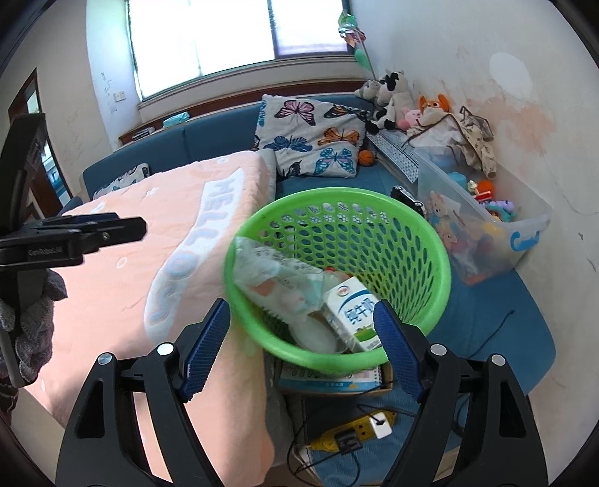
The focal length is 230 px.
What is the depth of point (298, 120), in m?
1.080
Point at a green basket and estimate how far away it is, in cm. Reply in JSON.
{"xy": [362, 234], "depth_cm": 38.0}
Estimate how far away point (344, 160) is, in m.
1.060
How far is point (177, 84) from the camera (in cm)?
152.8
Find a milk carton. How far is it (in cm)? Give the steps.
Pixel: (348, 306)
Endpoints: (336, 333), (377, 298)
Size in the image = sqrt((377 - 336)^2 + (333 - 298)^2) = 54 px
True size: about 7.3 cm
Distance = focal length * true size / size in the image = 230 * 7.3 / 54 = 31.1 cm
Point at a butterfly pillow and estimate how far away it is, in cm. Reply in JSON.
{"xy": [315, 137], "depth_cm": 109.7}
